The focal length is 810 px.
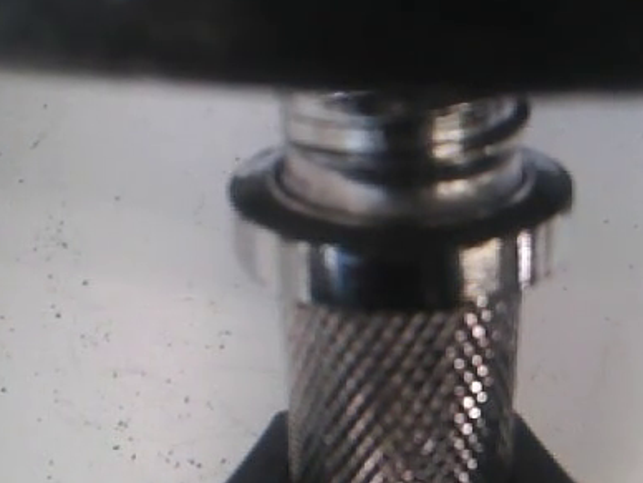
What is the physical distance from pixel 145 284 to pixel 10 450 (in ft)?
0.143

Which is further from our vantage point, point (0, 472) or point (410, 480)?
point (0, 472)

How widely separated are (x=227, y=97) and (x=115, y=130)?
2.1cm

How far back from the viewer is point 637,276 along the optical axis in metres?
0.160

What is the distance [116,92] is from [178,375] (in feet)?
0.182

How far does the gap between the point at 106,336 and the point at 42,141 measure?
38 millimetres

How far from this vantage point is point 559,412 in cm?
16.6

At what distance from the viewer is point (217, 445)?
0.546ft

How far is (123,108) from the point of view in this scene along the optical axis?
15.3cm

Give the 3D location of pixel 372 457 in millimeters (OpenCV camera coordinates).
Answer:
(5, 20, 75)

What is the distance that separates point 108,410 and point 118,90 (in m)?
0.062

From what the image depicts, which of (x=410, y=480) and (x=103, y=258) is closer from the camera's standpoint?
(x=410, y=480)

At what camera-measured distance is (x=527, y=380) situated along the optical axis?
16.5cm

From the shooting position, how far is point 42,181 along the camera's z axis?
0.512 feet

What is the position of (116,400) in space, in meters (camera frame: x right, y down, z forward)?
(-0.040, 0.031, 0.165)

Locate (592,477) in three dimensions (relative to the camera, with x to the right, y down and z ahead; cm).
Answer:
(5.7, 5.0, 16.9)

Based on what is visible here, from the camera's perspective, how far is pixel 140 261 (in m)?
0.159

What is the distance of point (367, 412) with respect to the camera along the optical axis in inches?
2.89

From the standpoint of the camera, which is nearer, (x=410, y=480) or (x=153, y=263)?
(x=410, y=480)

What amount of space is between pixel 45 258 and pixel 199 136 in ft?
0.122

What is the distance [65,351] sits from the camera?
16.3cm
